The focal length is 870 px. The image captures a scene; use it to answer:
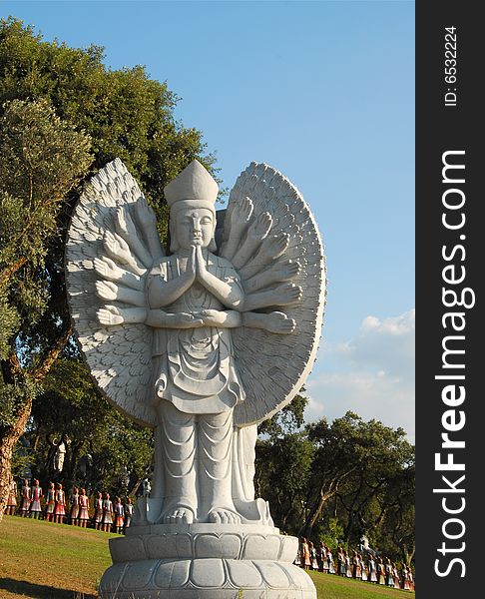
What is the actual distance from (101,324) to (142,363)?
0.67 m

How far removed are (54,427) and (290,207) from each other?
53.7ft

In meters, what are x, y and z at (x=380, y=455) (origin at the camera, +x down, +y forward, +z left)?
(6.53, 36.38, -5.78)

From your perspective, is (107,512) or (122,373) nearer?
(122,373)

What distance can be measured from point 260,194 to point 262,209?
210 mm

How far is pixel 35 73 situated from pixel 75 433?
10.7 metres

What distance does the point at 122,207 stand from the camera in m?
10.6

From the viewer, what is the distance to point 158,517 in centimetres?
965

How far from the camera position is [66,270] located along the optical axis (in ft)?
34.0

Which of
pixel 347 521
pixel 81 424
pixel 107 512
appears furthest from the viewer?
pixel 347 521

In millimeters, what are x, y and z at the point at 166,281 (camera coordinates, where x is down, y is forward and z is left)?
(-218, 10273, 901)

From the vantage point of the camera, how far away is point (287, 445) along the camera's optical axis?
112 feet

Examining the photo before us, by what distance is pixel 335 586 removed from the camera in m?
18.8

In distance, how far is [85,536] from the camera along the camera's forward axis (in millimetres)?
18625

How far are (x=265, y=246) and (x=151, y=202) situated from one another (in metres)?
7.03

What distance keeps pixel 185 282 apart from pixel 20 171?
3.97 metres

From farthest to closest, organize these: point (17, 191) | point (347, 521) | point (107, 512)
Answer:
point (347, 521), point (107, 512), point (17, 191)

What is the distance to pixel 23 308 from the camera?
48.2 feet

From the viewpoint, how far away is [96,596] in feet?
36.6

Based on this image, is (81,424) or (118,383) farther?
(81,424)

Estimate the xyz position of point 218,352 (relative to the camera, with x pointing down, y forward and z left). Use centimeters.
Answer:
(62, 1013, 28)

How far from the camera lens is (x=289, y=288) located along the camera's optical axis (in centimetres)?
1019
